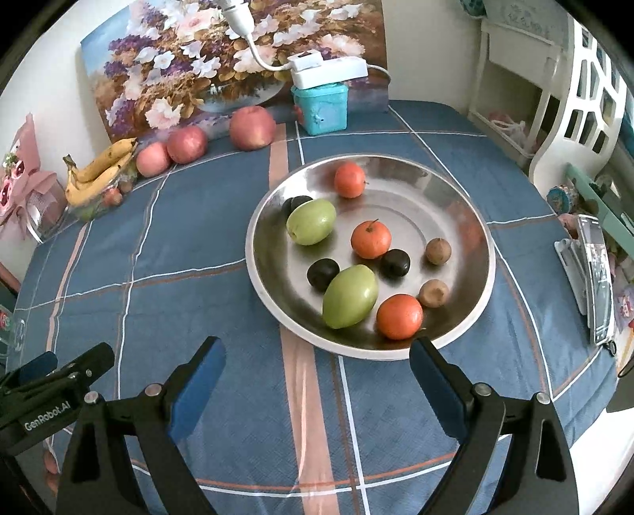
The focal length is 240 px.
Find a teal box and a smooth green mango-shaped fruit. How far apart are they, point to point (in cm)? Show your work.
Teal box: at (322, 106), depth ≈ 30.7 cm
Smooth green mango-shaped fruit: at (351, 296), depth ≈ 17.3 cm
Offset in the image plane ≈ 26.9 cm
Depth offset = 30.7 − 17.3 = 13.4 cm
Distance = √(offset in the image plane² + depth offset²) = √(26.9² + 13.4²) = 30.1 cm
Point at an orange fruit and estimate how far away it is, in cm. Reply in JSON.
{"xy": [399, 315], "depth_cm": 16.2}
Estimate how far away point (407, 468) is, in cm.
12.7
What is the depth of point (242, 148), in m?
0.335
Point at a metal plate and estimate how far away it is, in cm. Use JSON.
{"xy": [419, 206], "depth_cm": 24.9}
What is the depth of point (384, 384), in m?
0.165
